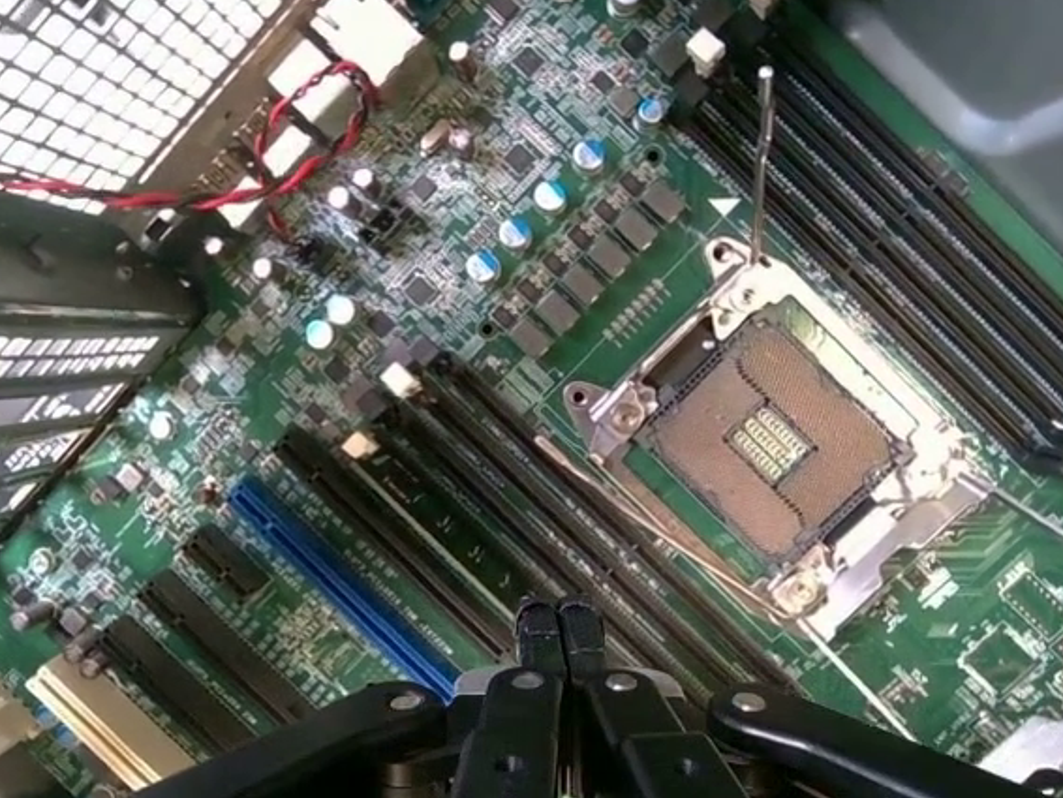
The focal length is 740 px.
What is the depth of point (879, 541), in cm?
20.1
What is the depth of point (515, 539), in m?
0.21
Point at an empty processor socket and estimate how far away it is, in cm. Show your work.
Pixel: (774, 434)
Endpoints: (697, 368), (843, 517)
Span in pixels = √((843 - 697)² + (517 - 368)²) = 209 px
True span ≈ 5.9 cm
Depth = focal length × true span / span in pixels = 740 × 5.9 / 209 = 20.9 cm
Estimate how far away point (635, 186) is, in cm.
20.4
